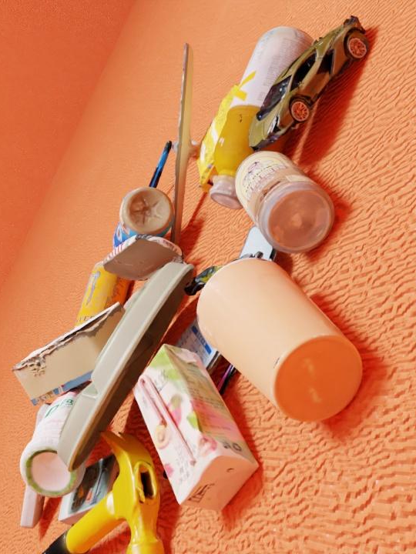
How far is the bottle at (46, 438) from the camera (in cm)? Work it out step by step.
Edge pixels: (51, 403), (64, 495)
Physical span ≈ 10.7 cm
Span in pixels = sqrt((64 - 51)^2 + (495 - 403)^2) = 93 px
Focal length ≈ 710 px
Depth = focal length * physical span / span in pixels = 710 * 10.7 / 93 = 81.7 cm
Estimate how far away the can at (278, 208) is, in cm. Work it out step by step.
Edge pixels: (242, 162), (321, 241)
Physical span ≈ 9.4 cm
Span in pixels = sqrt((321 - 242)^2 + (241 - 162)^2) = 112 px
Depth = focal length * physical span / span in pixels = 710 * 9.4 / 112 = 59.6 cm
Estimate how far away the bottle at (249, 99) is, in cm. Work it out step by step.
Edge pixels: (286, 26), (211, 199)
Physical span ≈ 19.1 cm
Span in pixels = sqrt((286 - 211)^2 + (199 - 26)^2) = 189 px
Depth = focal length * physical span / span in pixels = 710 * 19.1 / 189 = 71.8 cm
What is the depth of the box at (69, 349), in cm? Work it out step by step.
Edge pixels: (14, 374), (124, 309)
Physical span ≈ 15.5 cm
Span in pixels = sqrt((124 - 14)^2 + (374 - 309)^2) = 128 px
Depth = focal length * physical span / span in pixels = 710 * 15.5 / 128 = 86.0 cm
